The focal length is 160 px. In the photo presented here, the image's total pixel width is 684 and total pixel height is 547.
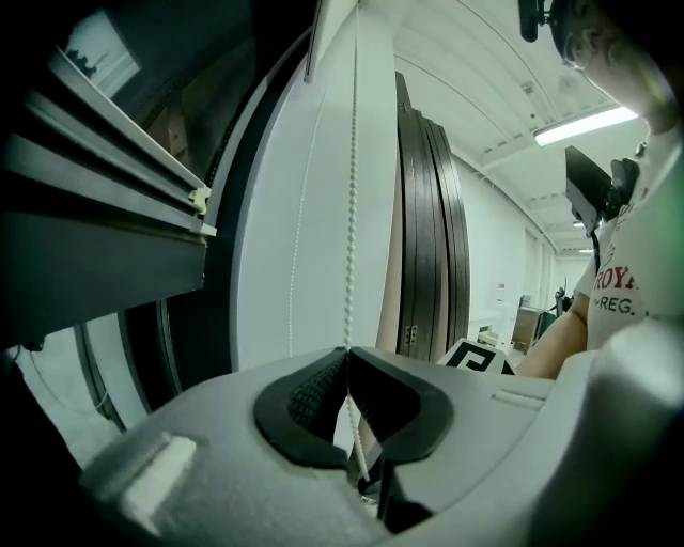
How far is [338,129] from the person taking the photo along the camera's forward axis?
0.242 m

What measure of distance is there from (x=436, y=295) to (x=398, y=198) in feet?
1.124

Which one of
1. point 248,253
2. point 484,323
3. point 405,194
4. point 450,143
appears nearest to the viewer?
point 248,253

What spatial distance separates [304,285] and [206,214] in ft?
0.536

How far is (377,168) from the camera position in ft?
0.871

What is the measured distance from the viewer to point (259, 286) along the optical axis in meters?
0.227

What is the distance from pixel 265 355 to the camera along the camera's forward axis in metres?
0.232

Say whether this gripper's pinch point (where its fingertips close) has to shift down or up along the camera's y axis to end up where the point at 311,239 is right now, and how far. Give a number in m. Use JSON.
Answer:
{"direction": "up", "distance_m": 0.102}

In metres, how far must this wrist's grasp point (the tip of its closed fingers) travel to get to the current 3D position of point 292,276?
0.161

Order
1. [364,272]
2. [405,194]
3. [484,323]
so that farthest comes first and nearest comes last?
[484,323]
[405,194]
[364,272]

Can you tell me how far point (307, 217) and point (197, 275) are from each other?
0.582ft

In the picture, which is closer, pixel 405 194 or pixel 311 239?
pixel 311 239

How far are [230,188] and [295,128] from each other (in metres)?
0.161

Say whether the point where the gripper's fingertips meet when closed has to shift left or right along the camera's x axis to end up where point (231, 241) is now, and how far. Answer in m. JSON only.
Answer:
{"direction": "left", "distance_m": 0.161}

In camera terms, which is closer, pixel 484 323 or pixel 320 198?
pixel 320 198

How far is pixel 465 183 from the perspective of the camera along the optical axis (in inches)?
65.45

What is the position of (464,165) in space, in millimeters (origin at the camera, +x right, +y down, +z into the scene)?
(1647, -1447, 1647)

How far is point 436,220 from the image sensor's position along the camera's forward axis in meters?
0.490

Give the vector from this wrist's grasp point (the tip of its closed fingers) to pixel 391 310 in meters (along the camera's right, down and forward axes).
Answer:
(0.098, 0.032, 0.228)

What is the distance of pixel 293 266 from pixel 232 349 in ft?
0.531

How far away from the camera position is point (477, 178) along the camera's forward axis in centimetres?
173.1

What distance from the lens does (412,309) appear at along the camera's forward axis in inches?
14.21

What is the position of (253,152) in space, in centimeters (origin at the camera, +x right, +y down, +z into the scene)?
(-13.3, -17.8, 19.0)

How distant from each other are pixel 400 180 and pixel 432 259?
0.862 feet

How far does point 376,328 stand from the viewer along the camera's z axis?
277 millimetres

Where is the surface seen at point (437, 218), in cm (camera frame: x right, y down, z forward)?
(32.4, -18.1, 49.4)
